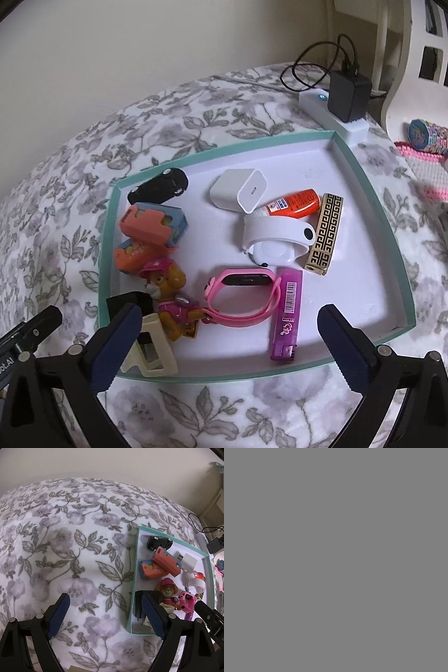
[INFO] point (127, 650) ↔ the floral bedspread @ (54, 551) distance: 26cm
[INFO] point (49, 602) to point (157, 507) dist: 45cm
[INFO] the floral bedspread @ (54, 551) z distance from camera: 21cm
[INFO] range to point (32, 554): 20cm
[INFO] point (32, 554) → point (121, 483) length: 46cm
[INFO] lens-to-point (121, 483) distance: 39cm
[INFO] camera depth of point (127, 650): 15cm
